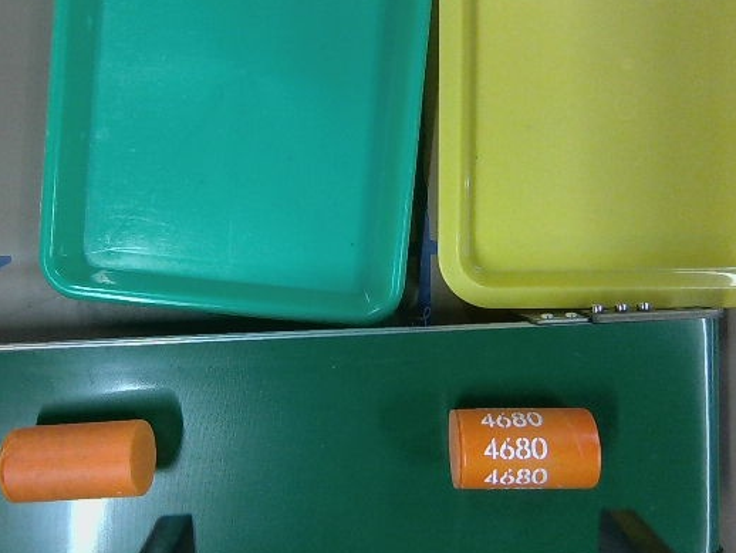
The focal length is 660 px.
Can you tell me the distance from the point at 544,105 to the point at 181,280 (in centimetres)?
28.3

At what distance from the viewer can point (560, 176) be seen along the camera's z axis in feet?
1.54

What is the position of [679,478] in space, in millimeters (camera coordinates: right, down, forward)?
(192, 125, 413)

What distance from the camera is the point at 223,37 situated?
0.46 m

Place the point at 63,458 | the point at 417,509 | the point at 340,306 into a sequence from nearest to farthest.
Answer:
the point at 63,458 → the point at 417,509 → the point at 340,306

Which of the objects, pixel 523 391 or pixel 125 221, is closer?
pixel 523 391

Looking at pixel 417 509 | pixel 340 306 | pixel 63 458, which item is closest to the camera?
pixel 63 458

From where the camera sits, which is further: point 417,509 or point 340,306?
point 340,306

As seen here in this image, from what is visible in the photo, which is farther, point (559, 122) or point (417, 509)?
point (559, 122)

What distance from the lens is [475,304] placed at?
44.8 cm

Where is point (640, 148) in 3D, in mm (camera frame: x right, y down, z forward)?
(189, -89, 469)

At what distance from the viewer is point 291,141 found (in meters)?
0.47

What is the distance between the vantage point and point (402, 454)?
41.2 centimetres

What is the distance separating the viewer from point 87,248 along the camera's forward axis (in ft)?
1.54

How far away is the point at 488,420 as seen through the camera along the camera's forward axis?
391mm

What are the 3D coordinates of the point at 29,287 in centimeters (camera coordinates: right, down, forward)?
(-24.8, 0.8, 47.5)

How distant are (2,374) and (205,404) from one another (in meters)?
0.13

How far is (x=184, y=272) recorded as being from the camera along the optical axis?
1.547 feet

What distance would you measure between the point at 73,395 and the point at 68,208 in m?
0.13

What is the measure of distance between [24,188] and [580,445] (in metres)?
0.41

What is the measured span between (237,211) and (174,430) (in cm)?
15.8

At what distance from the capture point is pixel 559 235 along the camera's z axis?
0.47 metres

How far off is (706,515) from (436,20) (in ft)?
1.19
